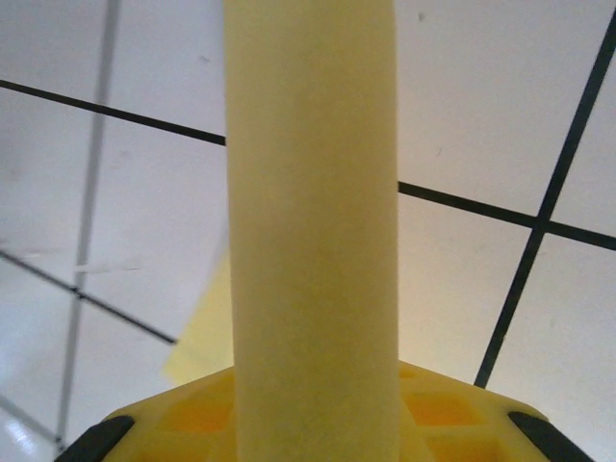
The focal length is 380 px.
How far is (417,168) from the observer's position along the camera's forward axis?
0.13 m

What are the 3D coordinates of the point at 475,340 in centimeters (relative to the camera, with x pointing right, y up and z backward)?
(5.9, -3.7, -13.2)

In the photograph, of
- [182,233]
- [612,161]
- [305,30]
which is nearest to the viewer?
[305,30]

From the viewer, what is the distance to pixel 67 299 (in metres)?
0.21

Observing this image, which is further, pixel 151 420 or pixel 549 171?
pixel 549 171

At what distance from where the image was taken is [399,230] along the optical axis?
13.8 centimetres

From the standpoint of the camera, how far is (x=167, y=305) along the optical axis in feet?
0.60

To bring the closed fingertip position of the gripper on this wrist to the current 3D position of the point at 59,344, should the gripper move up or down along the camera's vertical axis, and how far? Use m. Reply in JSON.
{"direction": "down", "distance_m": 0.029}

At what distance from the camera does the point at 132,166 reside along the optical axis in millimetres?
183

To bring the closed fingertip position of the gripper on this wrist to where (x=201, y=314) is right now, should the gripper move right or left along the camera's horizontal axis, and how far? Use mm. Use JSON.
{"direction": "left", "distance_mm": 52}

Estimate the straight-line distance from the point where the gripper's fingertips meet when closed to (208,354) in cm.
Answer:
10.0

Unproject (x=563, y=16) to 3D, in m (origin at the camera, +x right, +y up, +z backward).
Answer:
(0.076, 0.065, -0.113)

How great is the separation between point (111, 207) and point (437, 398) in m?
0.18

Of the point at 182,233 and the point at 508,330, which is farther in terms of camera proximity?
the point at 182,233

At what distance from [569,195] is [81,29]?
0.22 metres

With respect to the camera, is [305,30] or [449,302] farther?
[449,302]

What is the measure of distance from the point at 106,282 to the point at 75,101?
0.10m

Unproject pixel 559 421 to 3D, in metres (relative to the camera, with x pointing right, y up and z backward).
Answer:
(0.084, -0.062, -0.125)

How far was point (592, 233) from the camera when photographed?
0.380ft

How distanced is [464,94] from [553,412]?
0.11 metres

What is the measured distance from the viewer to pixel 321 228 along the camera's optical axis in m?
0.05

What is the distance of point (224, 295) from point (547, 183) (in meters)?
0.13

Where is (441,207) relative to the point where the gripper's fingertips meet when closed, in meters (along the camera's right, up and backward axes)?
(0.044, 0.044, -0.039)

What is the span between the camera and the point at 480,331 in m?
0.13

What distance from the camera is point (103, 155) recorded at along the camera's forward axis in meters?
0.19

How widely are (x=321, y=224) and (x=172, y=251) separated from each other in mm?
144

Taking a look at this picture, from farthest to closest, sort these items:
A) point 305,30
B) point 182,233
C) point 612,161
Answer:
point 182,233
point 612,161
point 305,30
